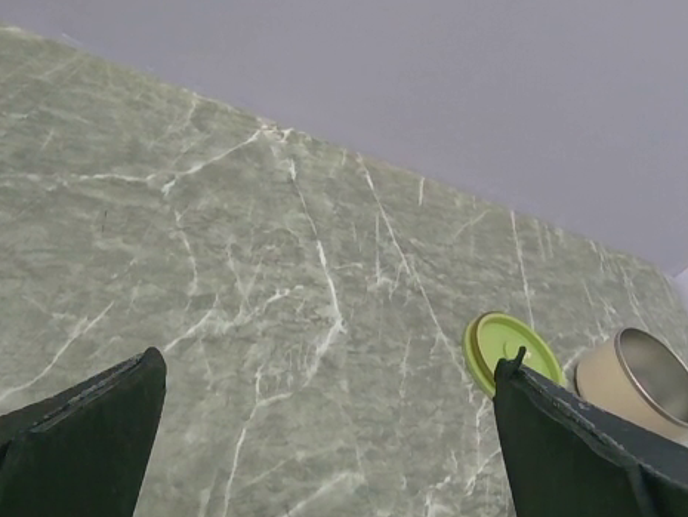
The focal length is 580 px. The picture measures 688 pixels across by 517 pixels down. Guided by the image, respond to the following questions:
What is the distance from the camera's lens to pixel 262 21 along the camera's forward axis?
0.565m

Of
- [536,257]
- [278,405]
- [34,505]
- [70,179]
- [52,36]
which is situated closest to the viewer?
[34,505]

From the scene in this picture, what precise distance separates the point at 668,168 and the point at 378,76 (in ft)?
1.423

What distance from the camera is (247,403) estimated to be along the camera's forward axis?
1.271 ft

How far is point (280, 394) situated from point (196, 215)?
17.1 centimetres

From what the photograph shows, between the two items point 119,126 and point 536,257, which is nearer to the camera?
point 119,126

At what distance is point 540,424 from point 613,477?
0.101ft

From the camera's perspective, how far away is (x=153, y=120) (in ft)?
1.754

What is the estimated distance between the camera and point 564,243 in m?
0.801

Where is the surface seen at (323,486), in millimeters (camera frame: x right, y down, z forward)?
(-14, 151, 374)

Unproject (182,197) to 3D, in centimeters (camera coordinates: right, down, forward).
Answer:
(-13.4, -5.0, 48.8)

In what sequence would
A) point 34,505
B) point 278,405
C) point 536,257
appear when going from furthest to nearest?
1. point 536,257
2. point 278,405
3. point 34,505

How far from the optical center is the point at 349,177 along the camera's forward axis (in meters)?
0.637

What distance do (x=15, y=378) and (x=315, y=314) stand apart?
0.224 m

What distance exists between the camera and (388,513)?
384 mm

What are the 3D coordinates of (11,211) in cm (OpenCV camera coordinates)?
(-22.7, -3.2, 39.7)

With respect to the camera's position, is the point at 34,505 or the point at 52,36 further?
the point at 52,36

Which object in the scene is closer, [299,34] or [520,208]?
[299,34]

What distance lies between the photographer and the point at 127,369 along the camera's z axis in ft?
0.429

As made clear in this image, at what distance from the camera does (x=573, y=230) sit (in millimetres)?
842

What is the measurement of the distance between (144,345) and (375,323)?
0.661ft

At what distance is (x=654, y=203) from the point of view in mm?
825

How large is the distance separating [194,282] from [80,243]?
83mm
